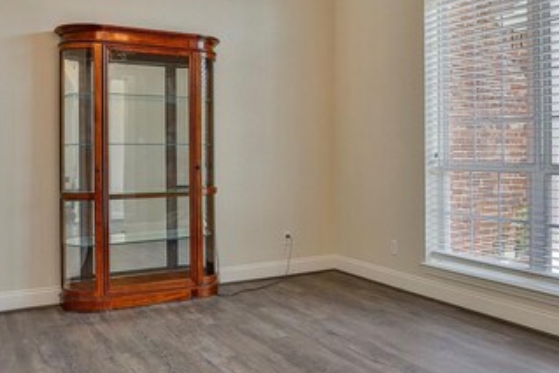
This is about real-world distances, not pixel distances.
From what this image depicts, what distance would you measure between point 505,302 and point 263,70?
2784mm

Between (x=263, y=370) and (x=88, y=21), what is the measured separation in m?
2.91

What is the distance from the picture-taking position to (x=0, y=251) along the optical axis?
14.1 ft

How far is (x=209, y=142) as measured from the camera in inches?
189

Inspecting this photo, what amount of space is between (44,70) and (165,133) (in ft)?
3.16

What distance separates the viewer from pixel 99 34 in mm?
4225

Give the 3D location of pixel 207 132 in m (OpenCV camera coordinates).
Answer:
(-0.57, -0.44, 4.78)

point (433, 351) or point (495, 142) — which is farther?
point (495, 142)

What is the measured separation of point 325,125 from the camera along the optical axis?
5571 millimetres

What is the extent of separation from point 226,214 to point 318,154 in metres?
1.06

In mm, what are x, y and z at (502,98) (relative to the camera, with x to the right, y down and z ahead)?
(1522, -600, 3915)

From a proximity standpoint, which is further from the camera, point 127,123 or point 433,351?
point 127,123

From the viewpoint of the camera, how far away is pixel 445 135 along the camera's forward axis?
175 inches

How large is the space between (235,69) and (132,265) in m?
1.85

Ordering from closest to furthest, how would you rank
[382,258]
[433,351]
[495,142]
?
[433,351] → [495,142] → [382,258]

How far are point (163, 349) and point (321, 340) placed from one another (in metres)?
0.92

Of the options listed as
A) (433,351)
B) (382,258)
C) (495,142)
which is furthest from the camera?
(382,258)

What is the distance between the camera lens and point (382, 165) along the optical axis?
498cm

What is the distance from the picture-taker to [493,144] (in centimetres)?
402

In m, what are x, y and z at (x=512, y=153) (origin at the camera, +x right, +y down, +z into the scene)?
(1.57, -0.23, 3.88)

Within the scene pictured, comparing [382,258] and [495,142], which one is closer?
[495,142]

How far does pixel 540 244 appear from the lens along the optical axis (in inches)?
147

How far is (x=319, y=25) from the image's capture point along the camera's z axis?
18.0 feet
